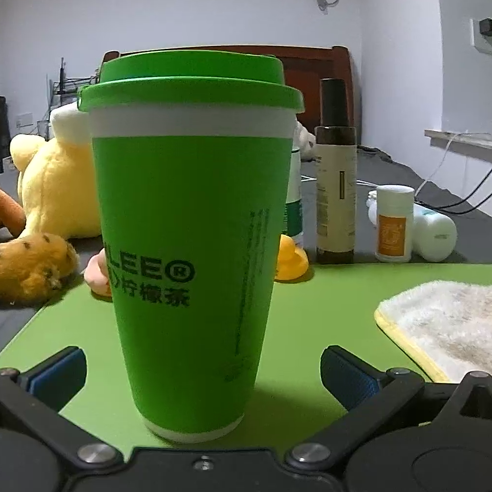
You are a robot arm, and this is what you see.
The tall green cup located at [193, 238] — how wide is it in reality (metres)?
Approximately 0.067m.

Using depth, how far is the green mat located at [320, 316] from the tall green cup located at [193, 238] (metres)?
Best guess: 0.191m.

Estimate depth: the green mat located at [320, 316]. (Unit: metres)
About 0.275m.

